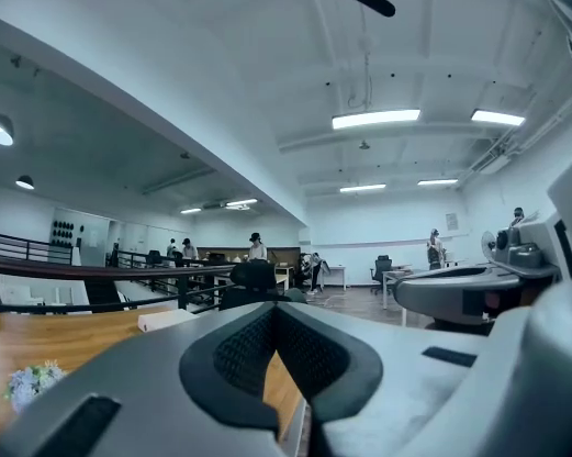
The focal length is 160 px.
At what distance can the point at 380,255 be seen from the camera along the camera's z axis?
458.1 centimetres

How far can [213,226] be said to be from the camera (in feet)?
18.13

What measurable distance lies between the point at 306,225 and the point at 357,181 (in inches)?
75.90

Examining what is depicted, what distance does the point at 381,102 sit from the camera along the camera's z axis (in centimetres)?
218.9

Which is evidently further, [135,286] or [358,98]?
[135,286]

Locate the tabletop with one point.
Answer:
(56,342)

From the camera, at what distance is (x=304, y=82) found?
1944mm

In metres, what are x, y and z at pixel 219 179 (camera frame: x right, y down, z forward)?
(-1.817, -1.332, 4.196)

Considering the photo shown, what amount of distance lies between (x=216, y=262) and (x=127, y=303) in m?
1.71

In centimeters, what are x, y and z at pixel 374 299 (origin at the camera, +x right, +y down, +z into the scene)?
(210.8, 167.8, 357.3)

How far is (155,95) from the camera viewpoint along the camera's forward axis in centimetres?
82.8

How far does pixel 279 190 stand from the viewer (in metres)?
3.17

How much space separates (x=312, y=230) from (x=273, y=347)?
16.766ft

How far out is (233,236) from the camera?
5.50 metres

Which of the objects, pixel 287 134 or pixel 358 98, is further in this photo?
pixel 287 134

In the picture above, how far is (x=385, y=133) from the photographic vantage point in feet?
8.63

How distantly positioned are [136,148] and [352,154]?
481.6 centimetres

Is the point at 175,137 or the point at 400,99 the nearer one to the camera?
the point at 175,137
